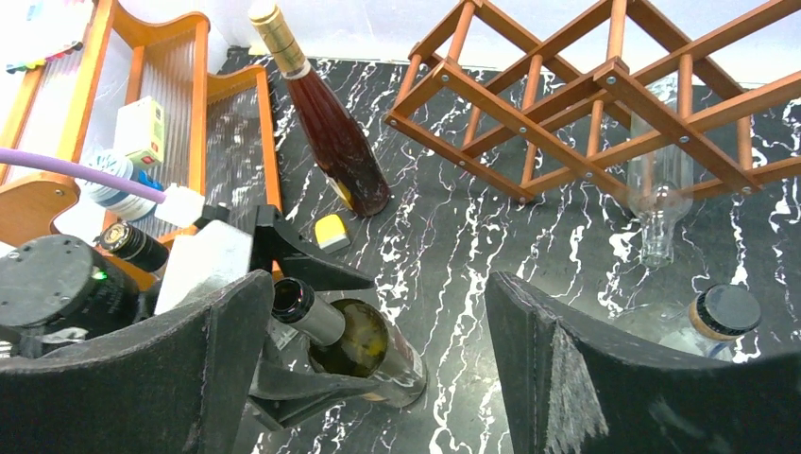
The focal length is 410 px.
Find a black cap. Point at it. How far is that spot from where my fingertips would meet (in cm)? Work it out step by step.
Where the fingertips would meet: at (379, 279), depth: about 14.9 cm
Black cap: at (729, 311), depth: about 22.7 cm
Forward = object depth - fingertip depth = 22.7 - 14.9 = 7.8 cm
Right of the fingertips: about 19.2 cm
Down from the fingertips: about 2.7 cm
Straight-line distance = sqrt(forward^2 + right^2 + down^2) = sqrt(7.8^2 + 19.2^2 + 2.7^2) = 20.9 cm
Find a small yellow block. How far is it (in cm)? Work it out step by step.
Position in the image: (329, 227)
Opposite edges: (317, 238), (345, 228)
Size in pixels = sqrt((345 - 317)^2 + (238 - 228)^2) = 30 px
Real size: about 4.5 cm
Distance from the camera = focal length * real size / size in pixels = 410 * 4.5 / 30 = 61.5 cm
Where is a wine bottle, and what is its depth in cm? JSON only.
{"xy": [337, 141], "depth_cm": 49.8}
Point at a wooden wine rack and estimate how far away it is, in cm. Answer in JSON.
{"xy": [585, 92], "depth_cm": 39.0}
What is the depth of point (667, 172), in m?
0.450
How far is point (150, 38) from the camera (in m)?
0.723
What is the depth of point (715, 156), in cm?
39.9
